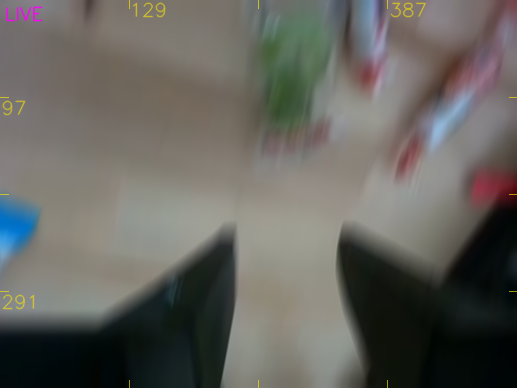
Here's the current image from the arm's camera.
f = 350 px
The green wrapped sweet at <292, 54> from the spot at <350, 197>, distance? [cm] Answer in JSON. {"estimate_cm": 7.2}
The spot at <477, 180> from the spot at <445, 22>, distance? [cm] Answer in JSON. {"estimate_cm": 8.2}
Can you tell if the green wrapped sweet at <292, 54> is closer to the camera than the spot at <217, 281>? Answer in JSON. {"estimate": false}
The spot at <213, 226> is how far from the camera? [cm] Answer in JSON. {"estimate_cm": 15.9}
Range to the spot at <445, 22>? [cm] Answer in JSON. {"estimate_cm": 13.3}
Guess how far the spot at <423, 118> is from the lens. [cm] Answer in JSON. {"estimate_cm": 15.0}
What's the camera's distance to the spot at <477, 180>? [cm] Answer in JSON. {"estimate_cm": 17.5}
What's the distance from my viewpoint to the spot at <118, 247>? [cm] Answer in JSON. {"estimate_cm": 15.5}
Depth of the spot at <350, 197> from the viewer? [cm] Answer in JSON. {"estimate_cm": 16.6}
